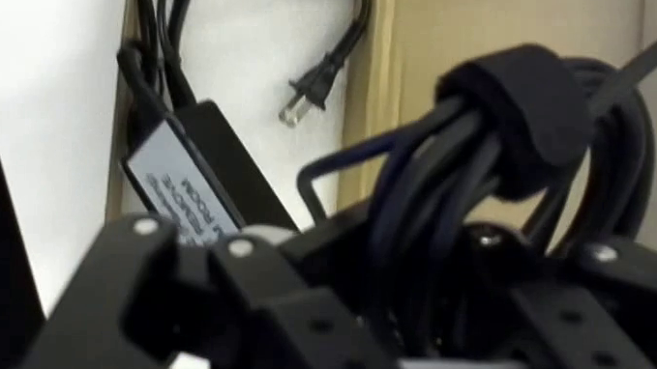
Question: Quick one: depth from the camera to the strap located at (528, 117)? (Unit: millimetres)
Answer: Estimated at 130 mm.

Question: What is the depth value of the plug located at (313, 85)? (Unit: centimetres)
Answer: Maybe 39.0 cm.

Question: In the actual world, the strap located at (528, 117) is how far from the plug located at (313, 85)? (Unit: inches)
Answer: Just about 10.5 in.

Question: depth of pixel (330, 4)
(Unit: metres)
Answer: I'd say 0.403 m.

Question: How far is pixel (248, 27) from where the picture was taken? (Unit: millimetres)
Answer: Its depth is about 394 mm.

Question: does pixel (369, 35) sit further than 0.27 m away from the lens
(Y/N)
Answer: Y

